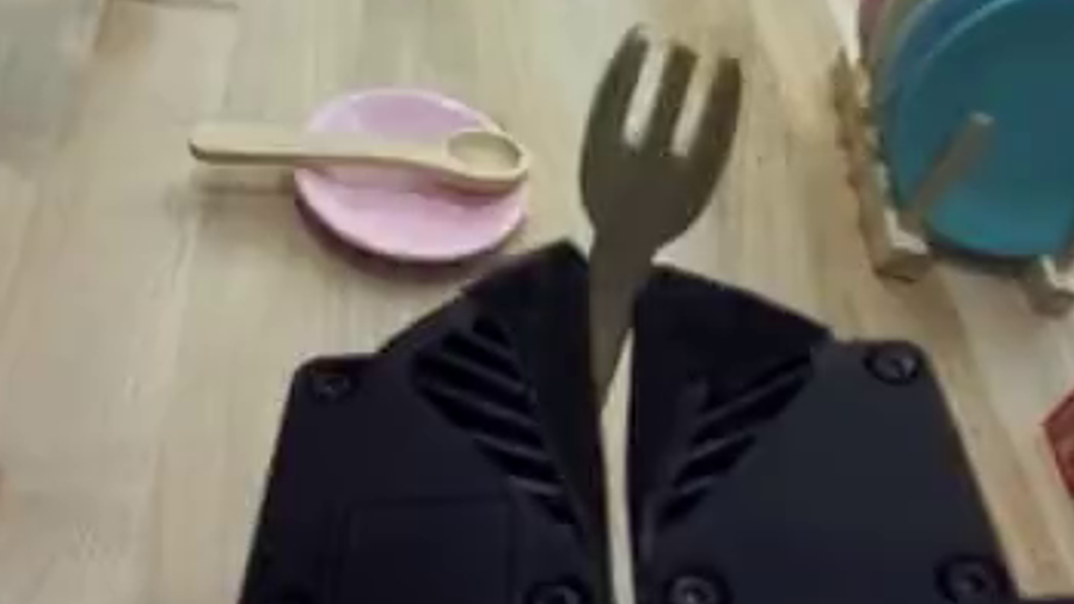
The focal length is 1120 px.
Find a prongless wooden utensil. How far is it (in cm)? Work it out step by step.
Location: (477, 160)
Edges: (194, 153), (525, 162)
Span in pixels = sqrt((525 - 194)^2 + (162 - 153)^2) = 331 px
Real span ≈ 10.7 cm
Distance = focal length * real span / span in pixels = 1120 * 10.7 / 331 = 36.2 cm
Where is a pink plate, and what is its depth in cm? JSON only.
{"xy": [394, 213], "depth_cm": 36.6}
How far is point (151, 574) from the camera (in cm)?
27.2
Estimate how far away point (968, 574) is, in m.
0.11
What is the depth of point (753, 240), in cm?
41.9
